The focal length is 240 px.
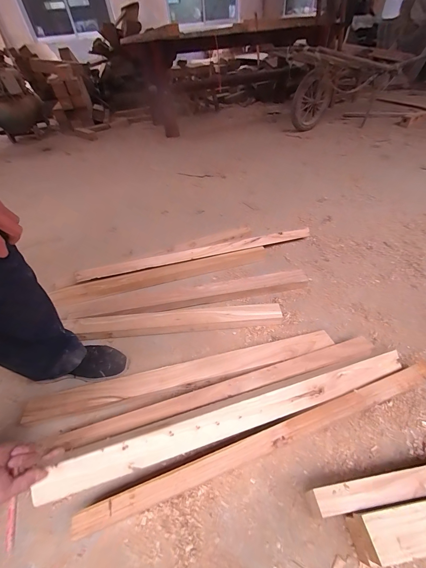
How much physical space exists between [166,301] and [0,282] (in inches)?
18.47

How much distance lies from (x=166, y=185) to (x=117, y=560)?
1.898 metres

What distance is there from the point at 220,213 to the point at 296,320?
2.528 ft

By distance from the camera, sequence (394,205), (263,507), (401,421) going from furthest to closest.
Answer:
(394,205) > (401,421) > (263,507)

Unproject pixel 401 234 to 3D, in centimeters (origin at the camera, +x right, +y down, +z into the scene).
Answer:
(84.1, -22.2, 108.0)

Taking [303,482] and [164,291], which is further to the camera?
[164,291]

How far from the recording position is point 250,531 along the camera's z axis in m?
0.463

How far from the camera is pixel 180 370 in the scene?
663 millimetres

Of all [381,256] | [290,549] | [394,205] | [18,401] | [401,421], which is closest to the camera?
[290,549]

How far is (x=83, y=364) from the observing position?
677 mm

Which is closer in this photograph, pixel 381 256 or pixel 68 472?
pixel 68 472

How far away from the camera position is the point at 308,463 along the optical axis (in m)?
0.525

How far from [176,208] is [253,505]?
1.398 m

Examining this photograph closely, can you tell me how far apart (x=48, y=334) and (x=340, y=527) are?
28.76 inches

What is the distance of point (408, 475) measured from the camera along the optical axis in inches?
17.81

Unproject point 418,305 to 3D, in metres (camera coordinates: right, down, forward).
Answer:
(0.671, 0.071, 0.793)

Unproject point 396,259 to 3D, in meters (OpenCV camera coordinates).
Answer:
(0.727, -0.099, 0.962)

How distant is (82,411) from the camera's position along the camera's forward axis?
1.983 ft

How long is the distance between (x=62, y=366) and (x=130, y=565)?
1.432 ft

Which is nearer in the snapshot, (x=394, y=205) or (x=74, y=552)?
(x=74, y=552)

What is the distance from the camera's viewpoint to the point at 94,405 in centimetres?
60.8

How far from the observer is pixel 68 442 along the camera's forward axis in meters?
0.529

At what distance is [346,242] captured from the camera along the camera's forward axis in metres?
1.055
